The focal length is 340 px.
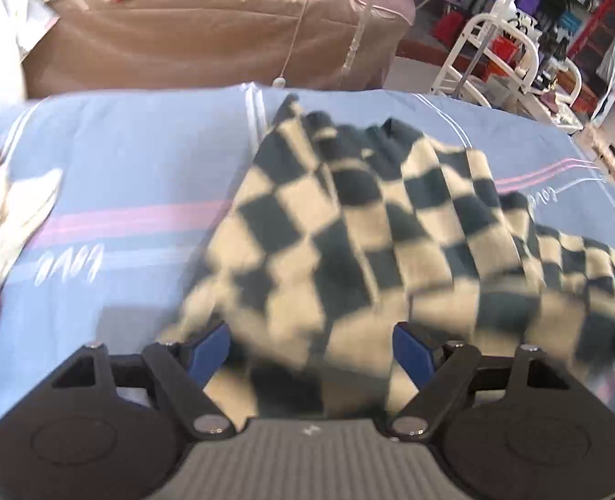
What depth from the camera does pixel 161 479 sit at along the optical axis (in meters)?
0.043

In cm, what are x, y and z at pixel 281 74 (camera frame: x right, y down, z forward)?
(-8.8, -58.5, 102.9)

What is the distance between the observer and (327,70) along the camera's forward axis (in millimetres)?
1057

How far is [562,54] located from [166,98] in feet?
4.138

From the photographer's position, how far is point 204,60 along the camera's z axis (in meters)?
0.898

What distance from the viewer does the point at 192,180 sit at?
0.292 meters

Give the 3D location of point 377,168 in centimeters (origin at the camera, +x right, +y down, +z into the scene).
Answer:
(7.5, -8.6, 35.0)

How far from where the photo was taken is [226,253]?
24.6cm

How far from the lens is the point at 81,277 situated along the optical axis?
0.224m

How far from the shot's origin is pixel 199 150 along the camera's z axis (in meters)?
0.312

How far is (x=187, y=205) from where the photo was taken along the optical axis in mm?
277

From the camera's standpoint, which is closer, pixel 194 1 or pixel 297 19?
pixel 194 1

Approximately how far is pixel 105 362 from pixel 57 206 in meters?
0.242

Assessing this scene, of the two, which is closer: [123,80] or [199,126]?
[199,126]

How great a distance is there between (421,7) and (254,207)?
3025 mm

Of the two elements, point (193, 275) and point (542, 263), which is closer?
point (193, 275)

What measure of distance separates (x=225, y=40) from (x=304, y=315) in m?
0.946
